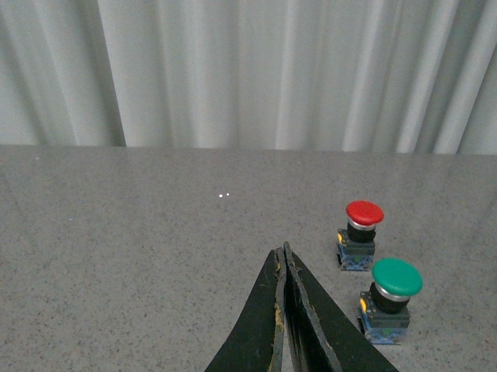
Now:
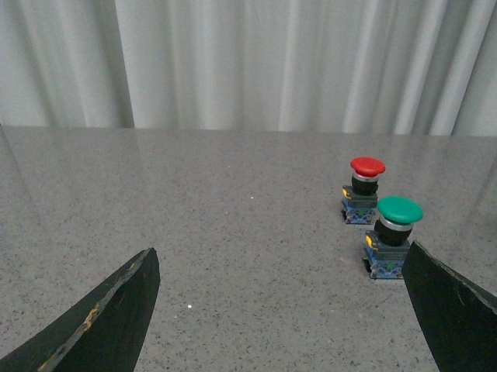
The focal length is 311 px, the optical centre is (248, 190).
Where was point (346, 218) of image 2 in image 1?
[341, 264]
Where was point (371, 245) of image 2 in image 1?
[365, 311]
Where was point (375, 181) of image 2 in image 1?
[372, 229]
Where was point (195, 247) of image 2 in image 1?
[178, 301]
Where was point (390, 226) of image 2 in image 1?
[386, 295]
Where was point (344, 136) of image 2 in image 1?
[344, 156]
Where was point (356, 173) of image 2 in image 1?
[352, 220]
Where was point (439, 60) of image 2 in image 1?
[445, 77]
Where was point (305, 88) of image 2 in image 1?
[303, 106]
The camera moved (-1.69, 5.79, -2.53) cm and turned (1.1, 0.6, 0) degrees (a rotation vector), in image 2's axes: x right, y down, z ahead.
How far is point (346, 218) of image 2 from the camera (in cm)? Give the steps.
Same point in image 1: (341, 264)
Lens distortion: small
With the camera's turn undone = (341, 264) rotated by (-1.1, -0.6, 0) degrees = (338, 270)
Disparity in y = 270 - 218 = 52 px
Pixels from centre = 270 - 190 = 80 px
Depth = (focal length * move down - pixels from centre * move ahead) / disparity = (311 * 5.79 - 80 * (-2.53)) / 52 = (1800.69 - (-202.4)) / 52 = 2003.09 / 52 = 38.5 cm
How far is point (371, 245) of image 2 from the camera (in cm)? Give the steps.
Same point in image 1: (365, 311)
Lens distortion: small
With the camera's turn undone = (365, 311) rotated by (-1.1, -0.6, 0) degrees = (362, 317)
Disparity in y = 317 - 245 = 72 px
Pixels from centre = 317 - 190 = 127 px
Depth = (focal length * move down - pixels from centre * move ahead) / disparity = (311 * 5.79 - 127 * (-2.53)) / 72 = (1800.69 - (-321.31)) / 72 = 2122 / 72 = 29.5 cm
